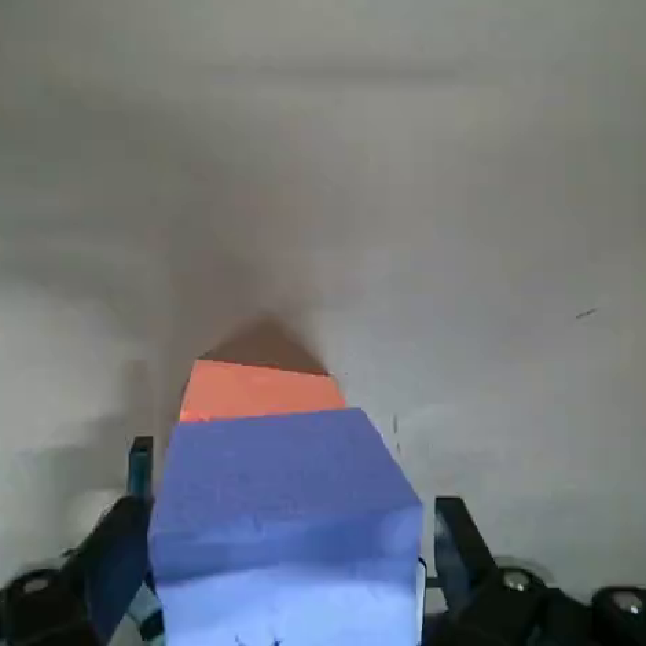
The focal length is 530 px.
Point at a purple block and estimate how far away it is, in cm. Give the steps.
Pixel: (281, 502)
Edge pixels: (150, 527), (419, 527)
Size in pixels = 419 - 150 = 269 px
Actual size ~ 5.7 cm
Depth = focal length * actual size / size in pixels = 530 * 5.7 / 269 = 11.2 cm
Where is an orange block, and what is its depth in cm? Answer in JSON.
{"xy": [259, 391], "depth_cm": 20.1}
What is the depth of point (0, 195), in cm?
19.8
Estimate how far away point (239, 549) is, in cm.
11.0
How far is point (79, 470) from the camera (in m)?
0.224
